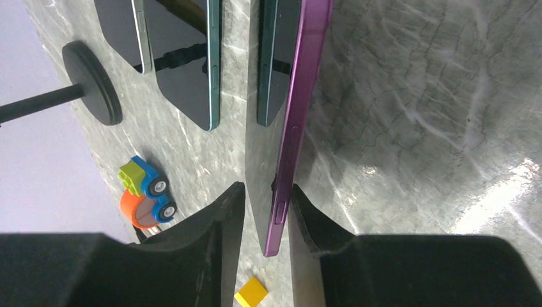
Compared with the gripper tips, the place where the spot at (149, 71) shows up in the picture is higher.
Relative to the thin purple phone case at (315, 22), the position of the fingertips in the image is lower.
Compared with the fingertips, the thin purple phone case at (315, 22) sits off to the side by 0.7 in right.
